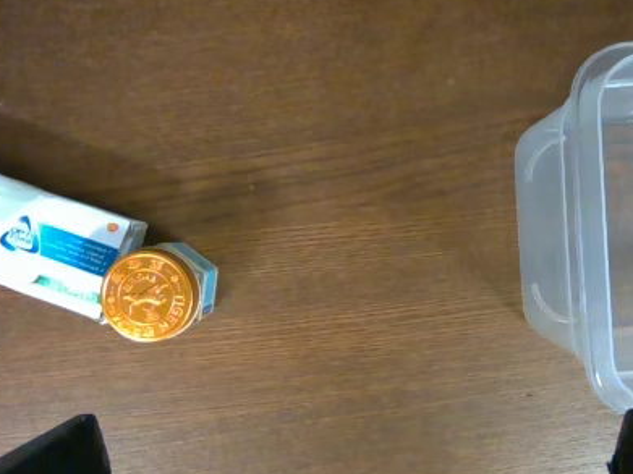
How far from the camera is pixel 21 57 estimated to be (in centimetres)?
28.0

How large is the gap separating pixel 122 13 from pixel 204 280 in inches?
5.75

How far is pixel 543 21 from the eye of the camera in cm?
27.2

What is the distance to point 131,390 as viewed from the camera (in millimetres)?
279

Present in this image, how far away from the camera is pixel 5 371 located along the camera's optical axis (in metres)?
0.280

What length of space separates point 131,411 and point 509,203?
0.741ft

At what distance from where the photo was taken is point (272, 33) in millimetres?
276

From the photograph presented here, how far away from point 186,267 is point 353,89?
0.125 meters

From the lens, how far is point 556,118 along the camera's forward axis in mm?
268

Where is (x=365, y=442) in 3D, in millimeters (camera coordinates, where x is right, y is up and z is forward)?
(26, -110, 275)

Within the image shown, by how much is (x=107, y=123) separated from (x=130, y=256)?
0.089 metres

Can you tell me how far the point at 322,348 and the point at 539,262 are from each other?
12.5cm

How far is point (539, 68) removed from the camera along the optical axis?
0.892ft

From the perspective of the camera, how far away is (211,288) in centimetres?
26.3

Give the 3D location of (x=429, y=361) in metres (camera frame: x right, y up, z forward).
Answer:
(0.061, -0.067, 0.274)

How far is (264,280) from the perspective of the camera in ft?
0.907

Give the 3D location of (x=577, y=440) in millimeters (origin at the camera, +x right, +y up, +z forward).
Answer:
(143, -112, 272)

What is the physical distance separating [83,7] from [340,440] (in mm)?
259
